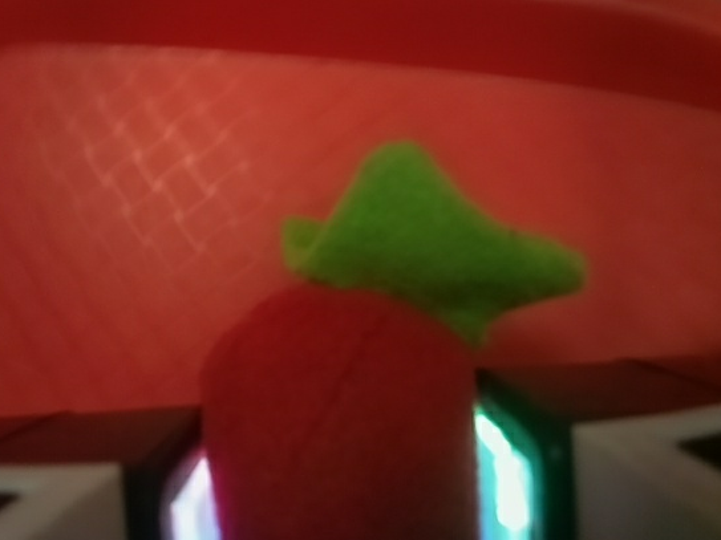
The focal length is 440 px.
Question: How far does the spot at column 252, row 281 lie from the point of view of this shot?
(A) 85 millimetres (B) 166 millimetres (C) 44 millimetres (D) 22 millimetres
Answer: (A)

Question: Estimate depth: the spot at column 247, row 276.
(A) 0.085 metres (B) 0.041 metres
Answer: (A)

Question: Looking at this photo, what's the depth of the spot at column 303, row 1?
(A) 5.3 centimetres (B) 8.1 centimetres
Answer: (B)

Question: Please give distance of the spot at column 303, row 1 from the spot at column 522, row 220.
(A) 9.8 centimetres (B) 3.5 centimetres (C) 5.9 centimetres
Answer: (C)

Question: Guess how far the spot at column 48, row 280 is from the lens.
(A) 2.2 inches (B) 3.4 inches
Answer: (B)

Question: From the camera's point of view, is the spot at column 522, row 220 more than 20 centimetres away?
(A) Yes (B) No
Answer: (B)

